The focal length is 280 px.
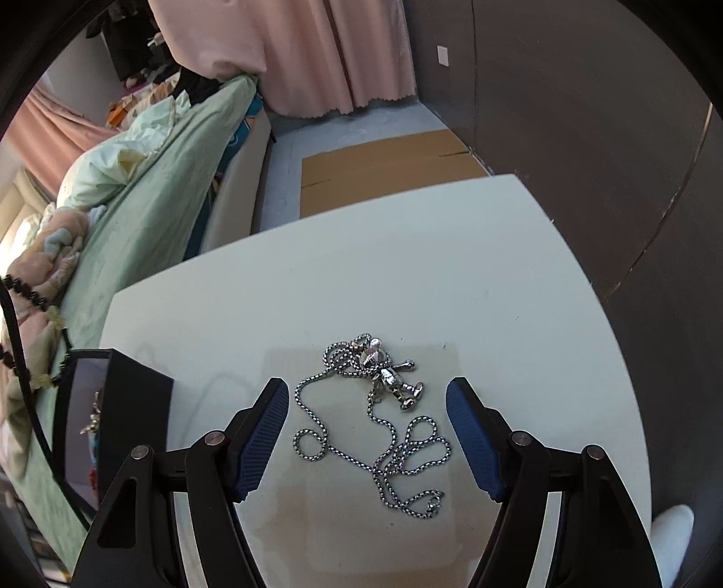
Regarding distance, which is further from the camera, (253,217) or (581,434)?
(253,217)

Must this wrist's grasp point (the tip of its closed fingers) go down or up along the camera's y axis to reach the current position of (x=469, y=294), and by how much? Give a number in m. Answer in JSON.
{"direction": "up", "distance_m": 0.046}

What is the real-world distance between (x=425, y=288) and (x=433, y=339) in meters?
0.03

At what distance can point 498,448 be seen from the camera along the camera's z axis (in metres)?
0.08

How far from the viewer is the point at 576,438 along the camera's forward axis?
100 mm

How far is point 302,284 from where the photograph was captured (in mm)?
180

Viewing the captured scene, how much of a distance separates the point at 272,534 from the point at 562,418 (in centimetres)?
16.5

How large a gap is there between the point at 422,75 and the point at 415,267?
1484mm

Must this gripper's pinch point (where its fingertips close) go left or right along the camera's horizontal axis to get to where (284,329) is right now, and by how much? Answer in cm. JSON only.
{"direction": "left", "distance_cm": 5.1}

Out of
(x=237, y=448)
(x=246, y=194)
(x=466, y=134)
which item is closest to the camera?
(x=237, y=448)

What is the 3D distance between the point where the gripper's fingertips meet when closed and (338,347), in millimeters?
33

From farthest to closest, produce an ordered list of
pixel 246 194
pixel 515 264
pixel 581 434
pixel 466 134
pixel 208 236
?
pixel 466 134, pixel 246 194, pixel 208 236, pixel 515 264, pixel 581 434

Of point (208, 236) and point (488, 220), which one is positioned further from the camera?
point (208, 236)

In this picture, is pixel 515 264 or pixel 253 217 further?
pixel 253 217

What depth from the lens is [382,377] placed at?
0.457 ft

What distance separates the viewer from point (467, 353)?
5.41 inches

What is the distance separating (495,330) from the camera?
139mm

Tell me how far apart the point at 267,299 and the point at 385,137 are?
1.18 m

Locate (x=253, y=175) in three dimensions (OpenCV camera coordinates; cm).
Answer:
(-39.8, -48.1, 84.9)

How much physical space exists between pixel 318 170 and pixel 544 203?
0.85m

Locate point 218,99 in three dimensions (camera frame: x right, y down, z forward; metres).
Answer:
(-0.522, -0.754, 0.671)

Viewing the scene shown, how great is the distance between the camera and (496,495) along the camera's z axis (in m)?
0.07

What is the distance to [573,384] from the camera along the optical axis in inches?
4.47

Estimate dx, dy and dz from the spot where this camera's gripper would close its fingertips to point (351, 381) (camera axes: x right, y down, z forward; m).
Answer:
(-0.008, 0.000, 0.015)

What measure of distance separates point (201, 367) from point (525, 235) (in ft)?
0.79

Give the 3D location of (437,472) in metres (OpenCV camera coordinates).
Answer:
(0.034, 0.076, 0.113)

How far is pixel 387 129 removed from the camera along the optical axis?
1.11m
